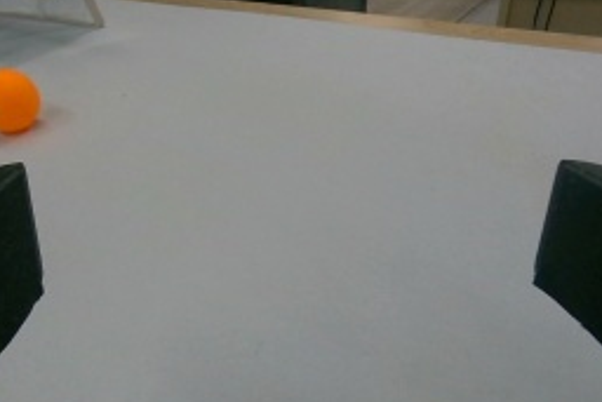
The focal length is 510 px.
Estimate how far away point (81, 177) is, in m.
0.282
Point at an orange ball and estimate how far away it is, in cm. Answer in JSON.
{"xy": [8, 95], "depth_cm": 31.8}
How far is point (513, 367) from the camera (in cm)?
16.0
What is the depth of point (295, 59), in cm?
40.1
